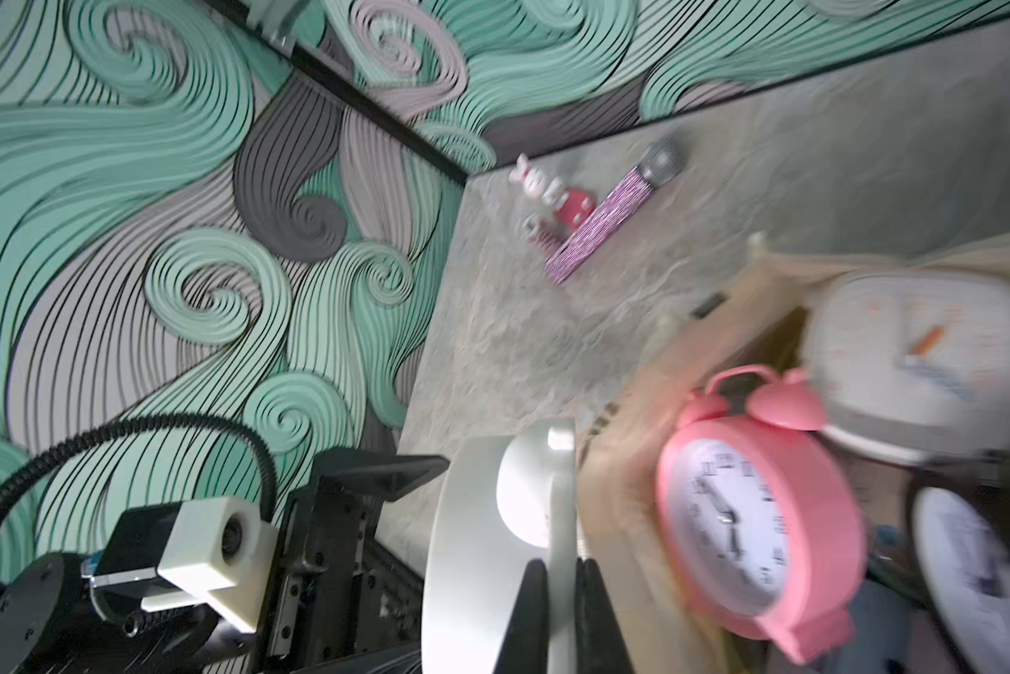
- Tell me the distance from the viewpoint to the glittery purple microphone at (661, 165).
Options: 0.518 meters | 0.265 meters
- 0.518 meters
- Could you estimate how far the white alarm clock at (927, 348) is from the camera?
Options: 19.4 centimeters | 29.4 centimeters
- 19.4 centimeters
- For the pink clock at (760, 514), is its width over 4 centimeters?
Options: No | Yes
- Yes
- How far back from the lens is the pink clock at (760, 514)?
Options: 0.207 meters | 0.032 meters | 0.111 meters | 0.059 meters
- 0.207 meters
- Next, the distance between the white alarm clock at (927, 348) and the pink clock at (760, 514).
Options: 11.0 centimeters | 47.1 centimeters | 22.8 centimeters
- 11.0 centimeters
